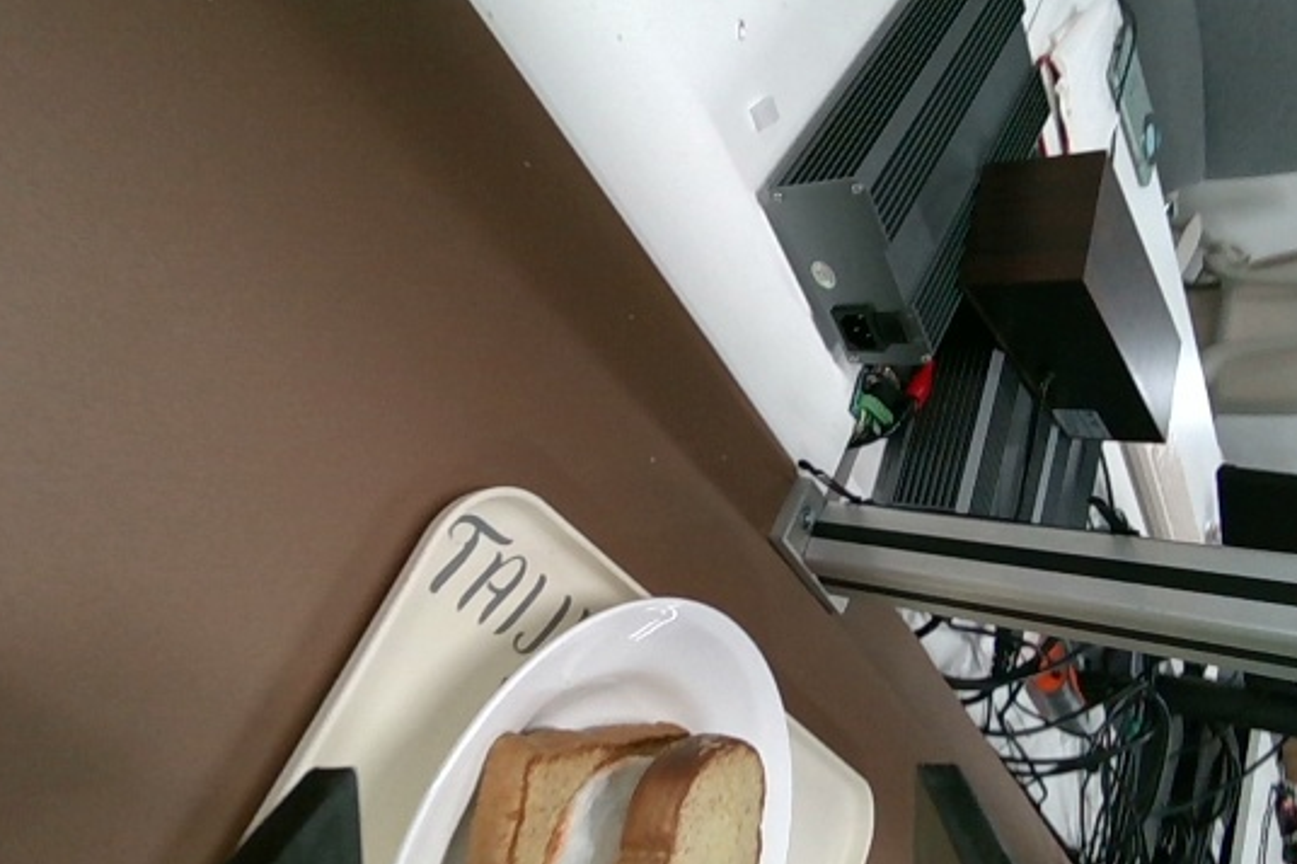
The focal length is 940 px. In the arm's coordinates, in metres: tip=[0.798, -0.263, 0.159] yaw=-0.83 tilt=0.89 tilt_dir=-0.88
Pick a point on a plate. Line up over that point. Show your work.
Plate: at (676, 661)
Spot straight below the gripper: (223, 610)
Gap right in the picture: about 0.168 m
Gap up in the picture: about -0.061 m
Picture right, in the arm's axes = (cos(yaw), sin(yaw)) = (cos(-0.83), sin(-0.83)) = (0.675, -0.738)
Picture up, in the arm's axes = (-sin(yaw), cos(yaw)) = (0.738, 0.675)
Move = gap right * picture right + gap up * picture up = 0.168 * (0.675, -0.738) + (-0.061) * (0.738, 0.675) = (0.068, -0.165) m
New position = tip + move = (0.798, -0.263) + (0.068, -0.165) = (0.866, -0.428) m
Distance to move = sqrt(0.068^2 + (-0.165)^2) = 0.178 m
Already lined up (within 0.02 m)? 0.178 >= 0.02, so no
